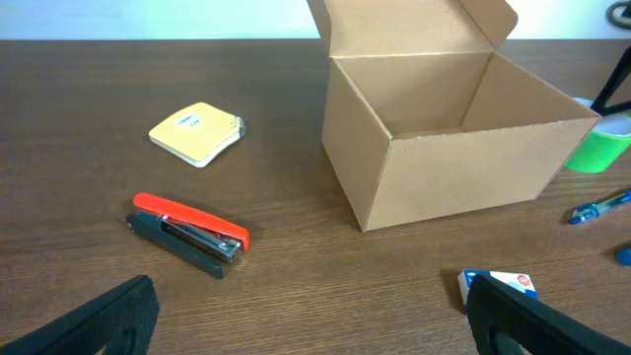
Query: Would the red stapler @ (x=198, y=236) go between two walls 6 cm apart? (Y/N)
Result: Y.
